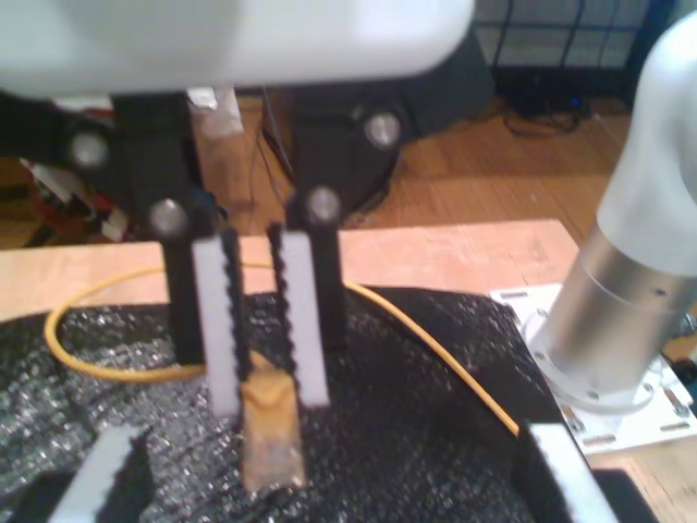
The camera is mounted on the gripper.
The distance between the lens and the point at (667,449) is 22 inches.
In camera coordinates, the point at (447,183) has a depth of 87 inches.
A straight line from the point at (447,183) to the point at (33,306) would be 69 inches long.
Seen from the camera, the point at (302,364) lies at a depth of 7 inches.
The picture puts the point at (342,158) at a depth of 6 inches.
